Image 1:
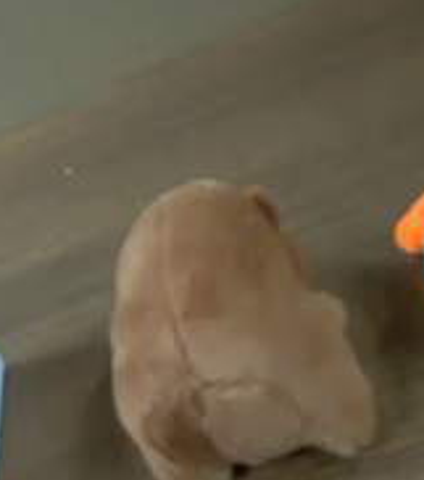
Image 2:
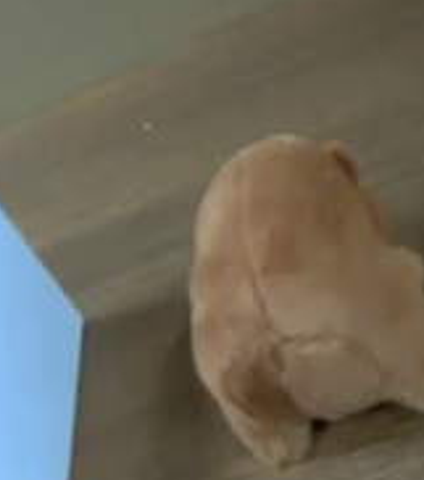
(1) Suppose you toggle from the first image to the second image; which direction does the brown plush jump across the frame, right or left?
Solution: right
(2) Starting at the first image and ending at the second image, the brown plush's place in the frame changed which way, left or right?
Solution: right
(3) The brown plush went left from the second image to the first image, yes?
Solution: yes
